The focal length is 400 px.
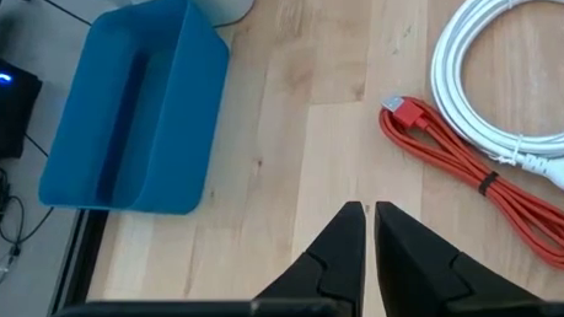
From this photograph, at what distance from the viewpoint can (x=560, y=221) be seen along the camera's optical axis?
0.199 m

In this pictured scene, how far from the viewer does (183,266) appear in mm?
344

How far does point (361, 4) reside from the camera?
328 millimetres

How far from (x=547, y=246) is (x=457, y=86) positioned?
0.112 meters

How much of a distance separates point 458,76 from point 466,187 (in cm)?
7.5

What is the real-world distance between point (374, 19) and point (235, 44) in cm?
14.1

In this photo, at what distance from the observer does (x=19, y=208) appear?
2.010m

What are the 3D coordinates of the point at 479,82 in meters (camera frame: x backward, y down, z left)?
(-0.258, -0.052, -0.136)

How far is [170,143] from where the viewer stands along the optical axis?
0.315 metres

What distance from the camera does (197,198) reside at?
1.148ft

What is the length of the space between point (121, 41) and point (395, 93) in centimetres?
27.9

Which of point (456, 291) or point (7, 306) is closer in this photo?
point (456, 291)

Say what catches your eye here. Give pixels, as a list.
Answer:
- red cable [487, 186]

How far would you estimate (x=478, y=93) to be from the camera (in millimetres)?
256

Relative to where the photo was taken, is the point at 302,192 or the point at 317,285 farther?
the point at 302,192

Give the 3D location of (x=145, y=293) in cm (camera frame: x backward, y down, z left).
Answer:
(-35.8, 11.4, 11.5)

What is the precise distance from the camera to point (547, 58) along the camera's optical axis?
239 millimetres

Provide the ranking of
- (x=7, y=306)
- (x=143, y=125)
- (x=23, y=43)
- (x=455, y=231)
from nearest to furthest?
(x=455, y=231)
(x=143, y=125)
(x=7, y=306)
(x=23, y=43)
